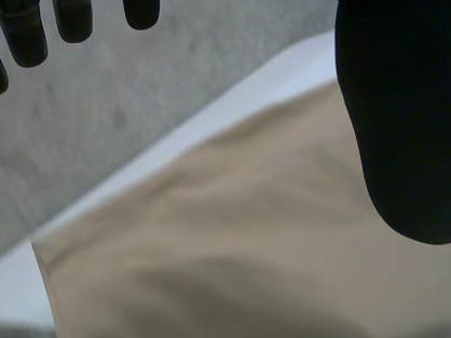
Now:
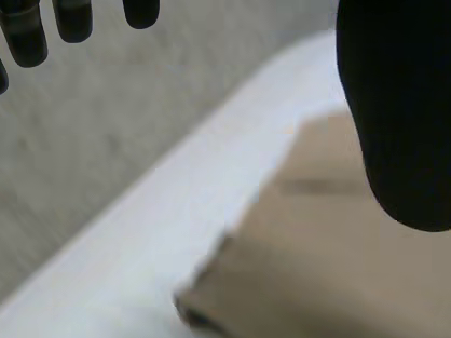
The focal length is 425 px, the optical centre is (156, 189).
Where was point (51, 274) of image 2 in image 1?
[52, 229]
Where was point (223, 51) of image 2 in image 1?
[231, 42]
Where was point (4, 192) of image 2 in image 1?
[17, 153]
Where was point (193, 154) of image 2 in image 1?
[191, 134]
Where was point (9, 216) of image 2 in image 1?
[19, 174]
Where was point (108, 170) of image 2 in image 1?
[113, 142]
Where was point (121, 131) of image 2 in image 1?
[128, 108]
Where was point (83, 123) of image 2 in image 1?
[93, 97]
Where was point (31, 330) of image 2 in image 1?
[30, 270]
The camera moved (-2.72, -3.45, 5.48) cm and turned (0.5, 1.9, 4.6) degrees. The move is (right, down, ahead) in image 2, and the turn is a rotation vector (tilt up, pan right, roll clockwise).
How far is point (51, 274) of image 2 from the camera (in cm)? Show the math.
Same point in image 1: (52, 229)
Lens distortion: small
Corrected for the turn = (52, 229) rotated by (-0.5, -1.9, -4.6) degrees = (41, 242)
Shift in y = 242 − 274 = -32 px
Pixels from centre = 242 − 189 = 53 px
Depth = (focal length × move down − pixels from centre × move ahead) ÷ shift = (425 × (-3.45) − 53 × 5.48) ÷ (-32) = (-1466.25 − 290.44) ÷ (-32) = -1756.69 ÷ (-32) = 54.9 cm
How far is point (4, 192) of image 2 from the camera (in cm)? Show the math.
Same point in image 1: (17, 153)
Lens distortion: small
Corrected for the turn = (17, 153) rotated by (-0.5, -1.9, -4.6) degrees = (-1, 168)
Shift in y = 168 − 192 = -24 px
Pixels from centre = 168 − 189 = -21 px
Depth = (focal length × move down − pixels from centre × move ahead) ÷ shift = (425 × (-3.45) − (-21) × 5.48) ÷ (-24) = (-1466.25 − (-115.08)) ÷ (-24) = -1351.17 ÷ (-24) = 56.3 cm
